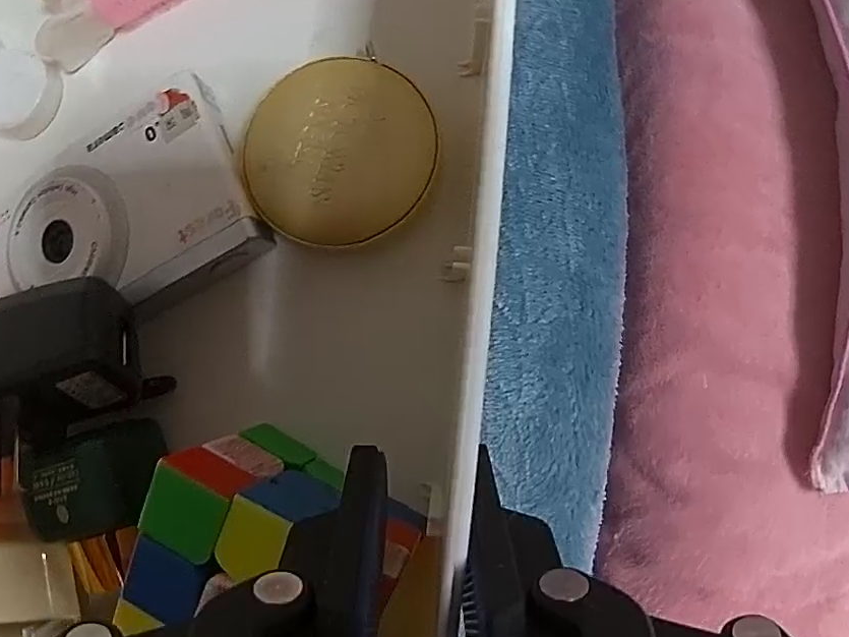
To grasp the gold compact @ <338, 160>, the gripper must open about 0.053m.
From the lens, the gold compact @ <338, 160> is about 0.157m away.
